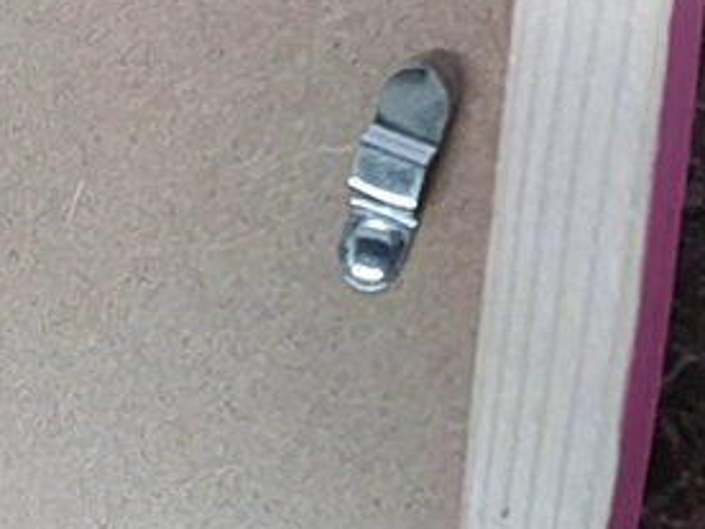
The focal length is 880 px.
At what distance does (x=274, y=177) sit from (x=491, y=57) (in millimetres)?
29

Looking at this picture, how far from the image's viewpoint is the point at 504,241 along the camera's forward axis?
8.4cm

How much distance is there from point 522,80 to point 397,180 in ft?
0.06

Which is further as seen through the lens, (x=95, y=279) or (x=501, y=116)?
(x=95, y=279)

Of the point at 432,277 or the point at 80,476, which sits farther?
the point at 80,476

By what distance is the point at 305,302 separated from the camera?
10.1 centimetres

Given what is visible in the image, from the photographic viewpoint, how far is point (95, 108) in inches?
4.46

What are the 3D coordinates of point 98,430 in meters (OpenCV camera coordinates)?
(-0.035, 0.022, 0.116)

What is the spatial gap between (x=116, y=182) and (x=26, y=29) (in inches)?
1.18

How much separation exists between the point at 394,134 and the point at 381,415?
0.03 metres

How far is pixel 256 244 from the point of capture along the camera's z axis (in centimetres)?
10.3

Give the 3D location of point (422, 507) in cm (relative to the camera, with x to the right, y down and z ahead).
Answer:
(0.8, 2.7, 9.6)

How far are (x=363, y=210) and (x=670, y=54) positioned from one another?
1.45 inches

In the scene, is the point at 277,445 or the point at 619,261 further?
the point at 277,445

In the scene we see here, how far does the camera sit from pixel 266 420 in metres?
0.10

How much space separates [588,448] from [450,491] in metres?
0.02

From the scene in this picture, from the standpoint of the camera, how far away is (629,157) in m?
0.08

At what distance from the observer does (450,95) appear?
0.304 feet

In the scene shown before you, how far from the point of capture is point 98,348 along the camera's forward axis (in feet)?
0.38

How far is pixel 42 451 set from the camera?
0.12m

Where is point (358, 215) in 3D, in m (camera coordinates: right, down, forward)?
(0.001, -0.005, 0.097)
